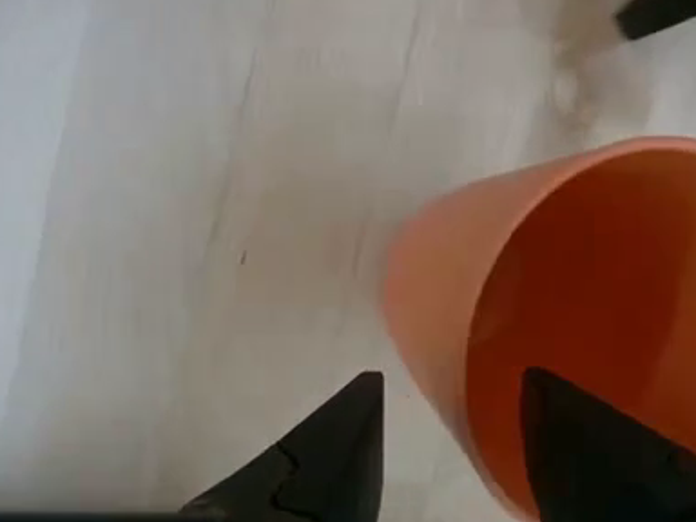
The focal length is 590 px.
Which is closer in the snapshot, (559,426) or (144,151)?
(559,426)

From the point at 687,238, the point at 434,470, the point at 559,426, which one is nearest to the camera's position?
the point at 559,426

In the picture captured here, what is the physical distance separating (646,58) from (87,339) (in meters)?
0.202

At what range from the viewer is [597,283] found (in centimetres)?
15.0

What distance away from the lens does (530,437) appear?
9.4 cm

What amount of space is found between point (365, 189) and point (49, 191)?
0.087 m

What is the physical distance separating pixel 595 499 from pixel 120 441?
0.468 ft

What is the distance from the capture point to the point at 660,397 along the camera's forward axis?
0.124 m

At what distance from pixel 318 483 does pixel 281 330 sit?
0.380 feet

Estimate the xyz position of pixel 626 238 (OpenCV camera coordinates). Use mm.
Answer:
(67, -5, 138)

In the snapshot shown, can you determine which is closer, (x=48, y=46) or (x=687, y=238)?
(x=687, y=238)

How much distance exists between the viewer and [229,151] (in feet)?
0.562

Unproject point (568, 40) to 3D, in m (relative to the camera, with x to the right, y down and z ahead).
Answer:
(0.072, -0.072, 0.191)

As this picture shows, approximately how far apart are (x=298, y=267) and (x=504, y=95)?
8.6 centimetres

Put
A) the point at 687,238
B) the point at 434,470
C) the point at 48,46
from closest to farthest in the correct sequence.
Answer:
1. the point at 687,238
2. the point at 48,46
3. the point at 434,470

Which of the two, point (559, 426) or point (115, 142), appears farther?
point (115, 142)

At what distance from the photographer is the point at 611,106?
199mm

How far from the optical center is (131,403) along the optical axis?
0.172 m

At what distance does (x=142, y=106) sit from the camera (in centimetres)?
16.5

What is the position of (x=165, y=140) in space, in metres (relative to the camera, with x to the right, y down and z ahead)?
(-0.050, -0.033, 0.168)

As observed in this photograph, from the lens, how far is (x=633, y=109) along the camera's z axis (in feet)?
0.661

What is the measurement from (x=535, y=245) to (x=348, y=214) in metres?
0.056

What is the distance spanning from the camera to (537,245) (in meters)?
0.168
